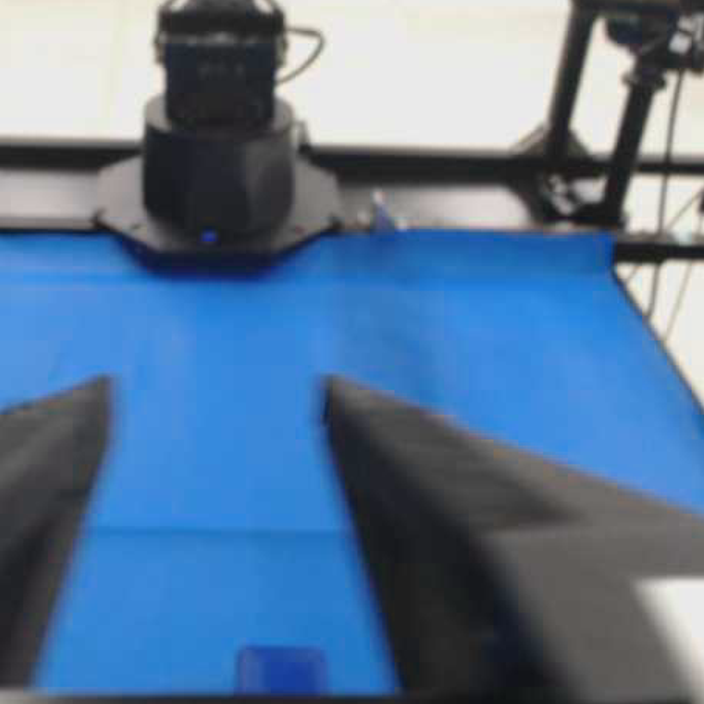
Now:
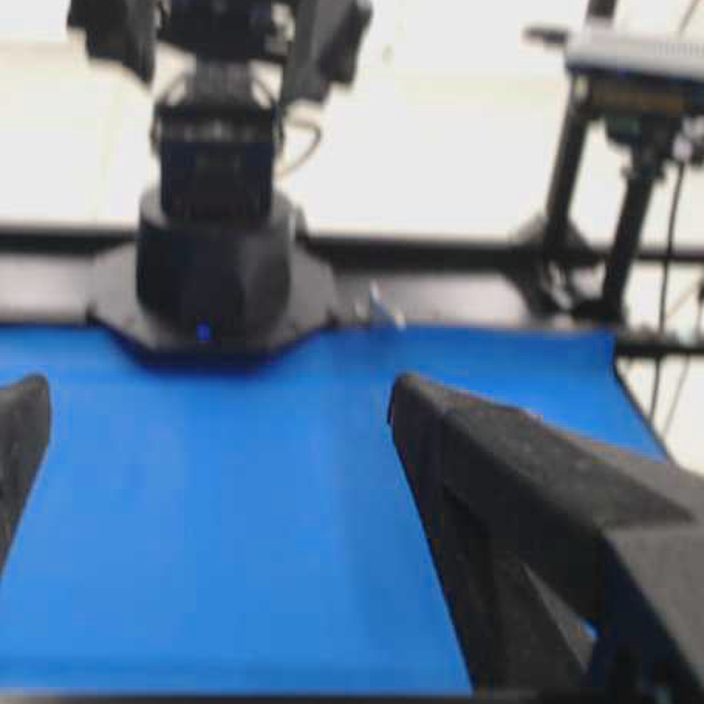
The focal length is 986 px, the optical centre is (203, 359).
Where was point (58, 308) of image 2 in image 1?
[66, 217]
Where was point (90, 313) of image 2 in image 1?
[97, 220]
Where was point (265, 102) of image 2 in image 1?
[266, 8]
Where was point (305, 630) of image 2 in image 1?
[307, 508]
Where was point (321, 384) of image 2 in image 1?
[323, 287]
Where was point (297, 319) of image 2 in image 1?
[301, 224]
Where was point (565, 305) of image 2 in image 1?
[566, 211]
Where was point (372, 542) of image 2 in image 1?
hidden
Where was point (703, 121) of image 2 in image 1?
[700, 17]
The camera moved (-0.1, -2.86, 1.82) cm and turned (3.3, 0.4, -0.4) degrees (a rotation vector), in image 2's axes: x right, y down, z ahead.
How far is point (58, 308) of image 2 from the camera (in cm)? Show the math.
Match in image 1: (66, 217)
Lens distortion: small
Without the rotation = (66, 217) rotated by (-3.3, -0.4, 0.4) degrees = (61, 273)
Shift in y = 273 - 308 = -35 px
Pixels from centre = 273 - 359 = -86 px
Depth = (focal length × move down - pixels from centre × move ahead) / shift = (986 × (-2.86) - (-86) × 1.82) / (-35) = (-2819.96 - (-156.52)) / (-35) = -2663.44 / (-35) = 76.1 cm
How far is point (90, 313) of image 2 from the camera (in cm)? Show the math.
Match in image 1: (97, 220)
Lens distortion: small
Without the rotation = (97, 220) rotated by (-3.3, -0.4, 0.4) degrees = (92, 277)
Shift in y = 277 - 313 = -36 px
Pixels from centre = 277 - 359 = -82 px
Depth = (focal length × move down - pixels from centre × move ahead) / shift = (986 × (-2.86) - (-82) × 1.82) / (-36) = (-2819.96 - (-149.24)) / (-36) = -2670.72 / (-36) = 74.2 cm
